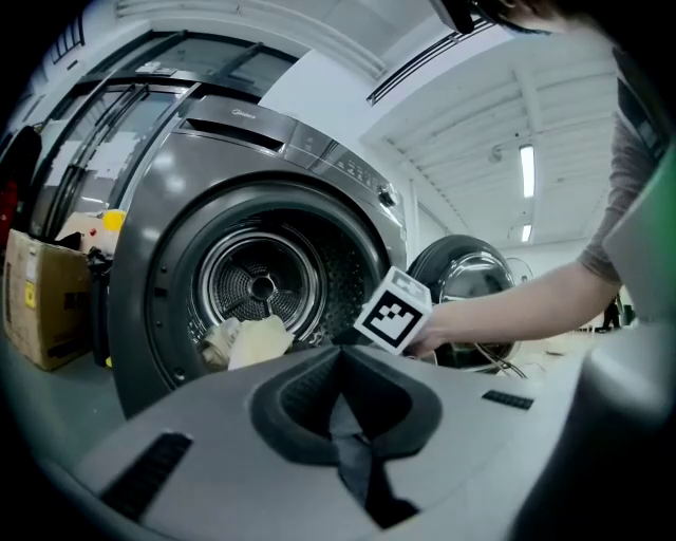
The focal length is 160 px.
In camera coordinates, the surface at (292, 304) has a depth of 72 cm.
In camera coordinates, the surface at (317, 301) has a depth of 75 cm.
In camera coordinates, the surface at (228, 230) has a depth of 55 cm.
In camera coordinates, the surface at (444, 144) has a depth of 161 cm.
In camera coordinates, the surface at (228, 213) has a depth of 20 cm.
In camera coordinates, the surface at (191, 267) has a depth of 17 cm.
